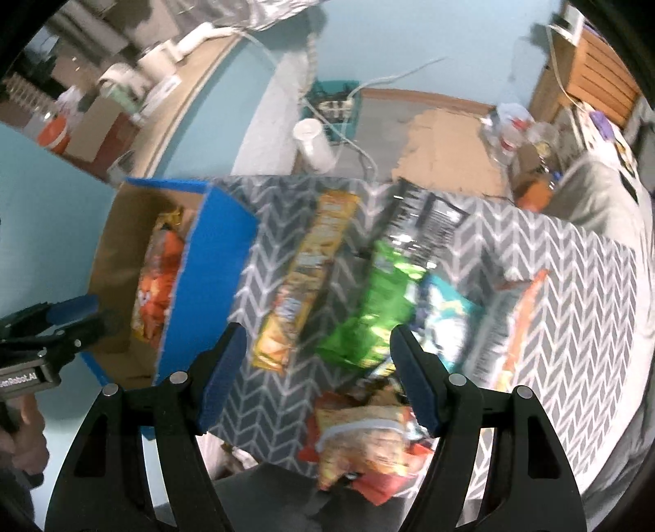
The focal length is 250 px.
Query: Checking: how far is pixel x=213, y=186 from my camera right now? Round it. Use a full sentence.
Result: The estimated depth of pixel x=213, y=186 from the camera is 0.23 m.
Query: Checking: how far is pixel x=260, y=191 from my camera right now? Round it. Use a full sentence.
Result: The estimated depth of pixel x=260, y=191 from the camera is 0.35 m.
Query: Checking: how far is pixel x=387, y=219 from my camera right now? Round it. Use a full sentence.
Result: The estimated depth of pixel x=387, y=219 from the camera is 0.27 m.
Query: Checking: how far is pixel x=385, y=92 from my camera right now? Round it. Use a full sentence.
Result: The estimated depth of pixel x=385, y=92 from the camera is 1.11 m.
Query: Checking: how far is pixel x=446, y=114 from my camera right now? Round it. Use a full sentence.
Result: The estimated depth of pixel x=446, y=114 from the camera is 1.04 m.
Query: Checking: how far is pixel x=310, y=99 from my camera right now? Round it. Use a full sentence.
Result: The estimated depth of pixel x=310, y=99 from the camera is 1.10 m.
